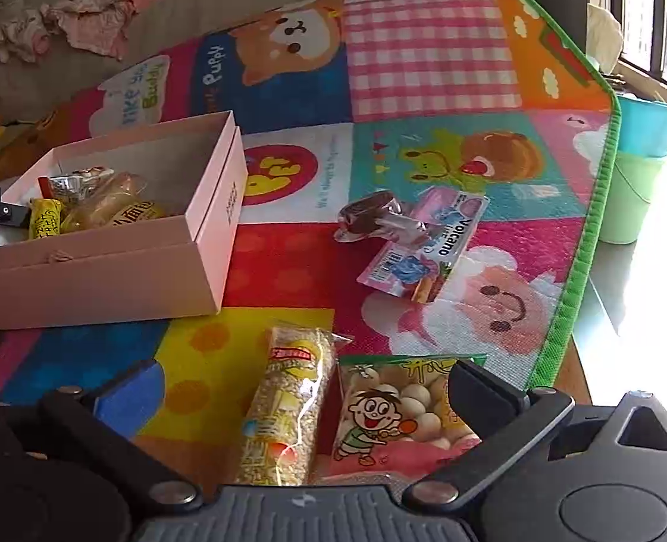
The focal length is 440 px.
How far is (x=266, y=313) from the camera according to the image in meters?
0.26

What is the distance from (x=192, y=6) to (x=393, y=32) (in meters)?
0.84

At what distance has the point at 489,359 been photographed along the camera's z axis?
8.60 inches

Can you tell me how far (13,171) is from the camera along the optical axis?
0.53 metres

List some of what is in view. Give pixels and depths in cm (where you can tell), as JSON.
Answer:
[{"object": "clear-wrapped chocolate snack", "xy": [370, 215]}, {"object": "grain bar packet", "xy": [287, 420]}, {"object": "box", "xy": [90, 272], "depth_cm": 23.1}]

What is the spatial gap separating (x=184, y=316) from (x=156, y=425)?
78 mm

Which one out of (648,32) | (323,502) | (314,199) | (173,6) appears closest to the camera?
(323,502)

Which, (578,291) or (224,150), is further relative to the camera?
(224,150)

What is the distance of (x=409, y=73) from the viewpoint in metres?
0.47

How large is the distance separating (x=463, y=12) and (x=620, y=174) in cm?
82.8

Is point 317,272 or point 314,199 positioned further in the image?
point 314,199

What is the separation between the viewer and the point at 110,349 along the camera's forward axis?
241 millimetres

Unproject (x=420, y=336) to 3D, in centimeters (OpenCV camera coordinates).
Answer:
(4.8, 3.5, 23.6)

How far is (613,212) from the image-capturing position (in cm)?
107.9

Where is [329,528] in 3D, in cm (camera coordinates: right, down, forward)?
(0.0, 3.4, 5.1)

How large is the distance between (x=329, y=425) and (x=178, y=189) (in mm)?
284

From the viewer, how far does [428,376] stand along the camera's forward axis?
19.2 centimetres

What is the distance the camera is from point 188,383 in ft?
0.72
